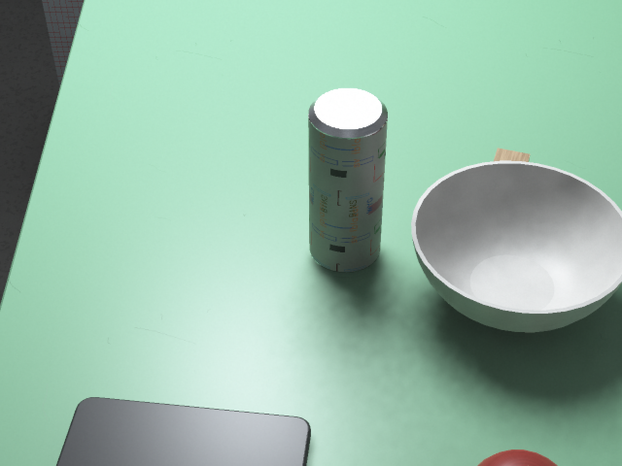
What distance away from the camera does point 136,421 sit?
2.234 ft

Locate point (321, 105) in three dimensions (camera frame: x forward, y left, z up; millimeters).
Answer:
(713, -7, 85)

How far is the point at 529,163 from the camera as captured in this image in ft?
2.584

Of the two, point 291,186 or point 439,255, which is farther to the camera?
point 291,186

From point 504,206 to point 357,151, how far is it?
0.155 m

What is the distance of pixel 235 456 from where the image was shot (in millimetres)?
661

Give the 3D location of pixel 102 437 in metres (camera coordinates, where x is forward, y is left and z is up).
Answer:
(0.672, 0.131, -0.129)

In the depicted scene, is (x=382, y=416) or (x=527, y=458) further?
(x=382, y=416)

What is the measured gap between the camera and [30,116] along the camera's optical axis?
246.1cm

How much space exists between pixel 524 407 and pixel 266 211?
25.8 cm

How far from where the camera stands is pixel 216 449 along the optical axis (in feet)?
2.182

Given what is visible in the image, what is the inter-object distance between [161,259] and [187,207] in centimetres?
6.0

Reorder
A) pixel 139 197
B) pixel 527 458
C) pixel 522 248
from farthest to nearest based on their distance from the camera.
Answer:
1. pixel 139 197
2. pixel 522 248
3. pixel 527 458

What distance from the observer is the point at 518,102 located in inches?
36.84

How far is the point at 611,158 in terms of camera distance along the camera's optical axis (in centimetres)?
88.0

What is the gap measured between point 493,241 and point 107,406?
30.8cm

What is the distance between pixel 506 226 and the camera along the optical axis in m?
0.802

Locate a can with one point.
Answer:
(346, 179)
